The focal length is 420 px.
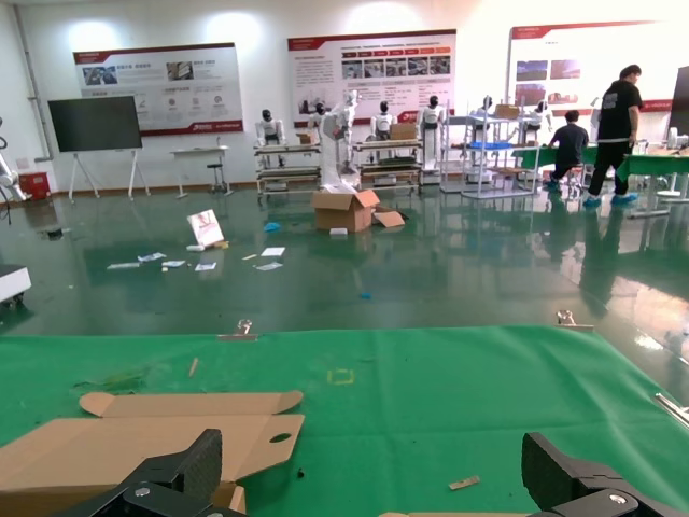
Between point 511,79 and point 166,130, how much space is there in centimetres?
562.9

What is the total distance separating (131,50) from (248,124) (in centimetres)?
206.5

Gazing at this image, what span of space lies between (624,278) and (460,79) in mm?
4619

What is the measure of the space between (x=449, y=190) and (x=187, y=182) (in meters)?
4.43

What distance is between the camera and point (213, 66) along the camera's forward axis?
6.74 m

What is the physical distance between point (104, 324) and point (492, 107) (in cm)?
632.3

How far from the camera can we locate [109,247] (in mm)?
4325

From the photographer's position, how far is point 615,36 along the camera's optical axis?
625.3cm

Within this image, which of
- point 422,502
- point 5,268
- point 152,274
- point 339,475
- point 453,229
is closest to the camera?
point 422,502

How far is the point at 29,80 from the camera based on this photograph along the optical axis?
6515mm

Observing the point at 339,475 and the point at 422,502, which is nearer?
the point at 422,502

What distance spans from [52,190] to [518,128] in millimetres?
7678

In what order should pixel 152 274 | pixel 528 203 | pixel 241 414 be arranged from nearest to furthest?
pixel 241 414 < pixel 152 274 < pixel 528 203

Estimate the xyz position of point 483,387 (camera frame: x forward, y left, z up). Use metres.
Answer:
(0.588, -0.192, -0.176)

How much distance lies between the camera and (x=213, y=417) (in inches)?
21.44

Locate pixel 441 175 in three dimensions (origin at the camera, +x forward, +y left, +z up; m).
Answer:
(7.017, -1.581, 1.431)

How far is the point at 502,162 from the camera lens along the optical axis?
6.67m

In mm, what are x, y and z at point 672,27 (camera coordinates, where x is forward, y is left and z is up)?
(6183, -4815, 3457)

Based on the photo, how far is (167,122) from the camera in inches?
273.33

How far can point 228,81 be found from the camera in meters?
6.83

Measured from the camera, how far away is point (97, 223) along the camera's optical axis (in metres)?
5.33

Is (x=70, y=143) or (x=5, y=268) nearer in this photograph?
(x=5, y=268)

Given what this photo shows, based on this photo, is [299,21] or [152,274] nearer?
[152,274]
